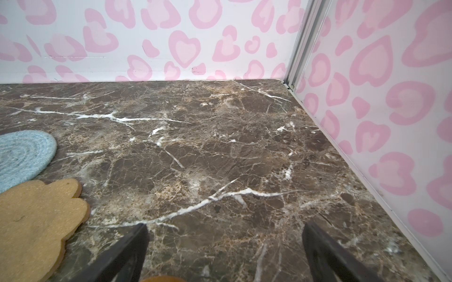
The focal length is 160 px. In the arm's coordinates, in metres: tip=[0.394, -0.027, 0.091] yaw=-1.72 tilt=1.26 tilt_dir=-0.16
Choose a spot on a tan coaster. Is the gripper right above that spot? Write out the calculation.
Tan coaster: pixel (41, 214)
Where the gripper would land: (219, 261)
Gap right in the picture ≈ -0.184 m
Gap up in the picture ≈ 0.036 m
Picture right, in the arm's axes = (cos(yaw), sin(yaw)) = (cos(-1.72), sin(-1.72)) = (-0.149, -0.989)
Picture up, in the arm's axes = (-sin(yaw), cos(yaw)) = (0.989, -0.149)
Move = gap right × picture right + gap up × picture up = -0.184 × (-0.149, -0.989) + 0.036 × (0.989, -0.149) = (0.063, 0.177) m
Target = tip + move = (0.394, -0.027) + (0.063, 0.177) = (0.457, 0.150) m
Length of the move = √(0.063² + 0.177²) = 0.188 m
Lined up (within 0.02 m)? 0.188 ≥ 0.02, so no
